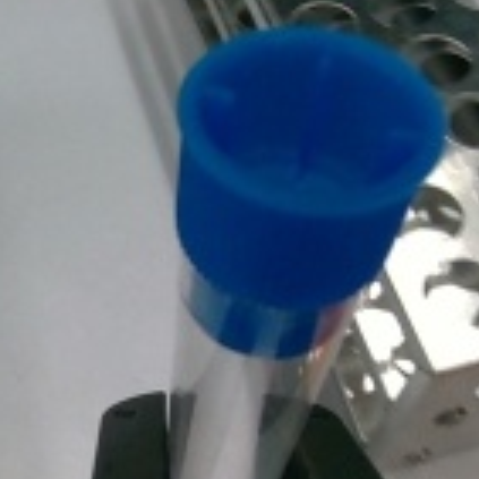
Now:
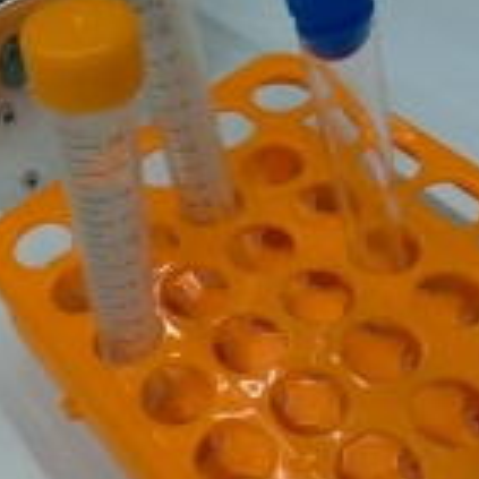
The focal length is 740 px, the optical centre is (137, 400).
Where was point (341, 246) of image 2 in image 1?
out of view
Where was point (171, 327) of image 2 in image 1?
out of view
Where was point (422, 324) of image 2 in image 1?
out of view
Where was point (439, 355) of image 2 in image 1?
out of view
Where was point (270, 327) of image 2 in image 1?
out of view
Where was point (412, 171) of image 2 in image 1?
out of view
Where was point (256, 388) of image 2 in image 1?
out of view
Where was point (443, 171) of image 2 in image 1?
out of view
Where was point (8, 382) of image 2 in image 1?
out of view
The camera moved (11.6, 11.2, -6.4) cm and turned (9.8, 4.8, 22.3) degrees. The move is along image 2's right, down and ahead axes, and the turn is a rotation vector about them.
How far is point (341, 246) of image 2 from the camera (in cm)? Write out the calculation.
Match in image 1: out of view, so can't triangulate
Depth ≈ 19.5 cm
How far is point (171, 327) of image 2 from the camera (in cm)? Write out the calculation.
Match in image 1: out of view, so can't triangulate
Depth ≈ 19.0 cm
